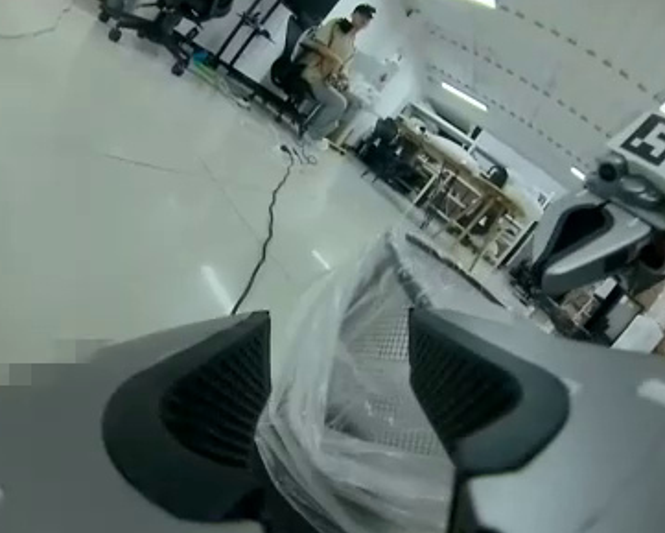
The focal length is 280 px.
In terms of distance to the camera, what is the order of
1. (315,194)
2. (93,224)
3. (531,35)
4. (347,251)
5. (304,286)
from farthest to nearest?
(531,35) > (315,194) > (347,251) > (304,286) > (93,224)

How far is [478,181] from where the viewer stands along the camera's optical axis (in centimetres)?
220.4

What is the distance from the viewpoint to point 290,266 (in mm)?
624

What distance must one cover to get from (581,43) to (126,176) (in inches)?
160.72

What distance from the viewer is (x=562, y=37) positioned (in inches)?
73.28

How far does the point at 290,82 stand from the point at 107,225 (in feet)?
7.79

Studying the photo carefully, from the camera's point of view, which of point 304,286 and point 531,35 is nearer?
point 304,286

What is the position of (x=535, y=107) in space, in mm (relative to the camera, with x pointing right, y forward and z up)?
(3585, 3575, 2543)

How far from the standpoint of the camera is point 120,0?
99.1cm

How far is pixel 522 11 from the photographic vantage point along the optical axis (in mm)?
1917

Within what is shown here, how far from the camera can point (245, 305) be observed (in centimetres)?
45.0

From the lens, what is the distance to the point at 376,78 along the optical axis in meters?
3.42

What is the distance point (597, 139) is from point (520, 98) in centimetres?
152.2

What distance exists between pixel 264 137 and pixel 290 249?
0.99 meters

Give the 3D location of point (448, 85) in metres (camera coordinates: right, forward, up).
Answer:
(2.477, 4.669, 3.677)

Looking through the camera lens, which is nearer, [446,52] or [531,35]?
[531,35]

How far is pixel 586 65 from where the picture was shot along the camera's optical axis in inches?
77.37

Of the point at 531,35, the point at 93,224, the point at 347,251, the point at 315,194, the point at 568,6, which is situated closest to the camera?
the point at 93,224

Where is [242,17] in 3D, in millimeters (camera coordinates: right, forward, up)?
(-912, 1850, 2247)

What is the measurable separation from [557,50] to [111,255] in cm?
436.0

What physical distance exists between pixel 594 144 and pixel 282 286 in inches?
216.53

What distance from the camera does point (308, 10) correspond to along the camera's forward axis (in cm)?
207.6

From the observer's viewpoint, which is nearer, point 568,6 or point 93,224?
point 93,224
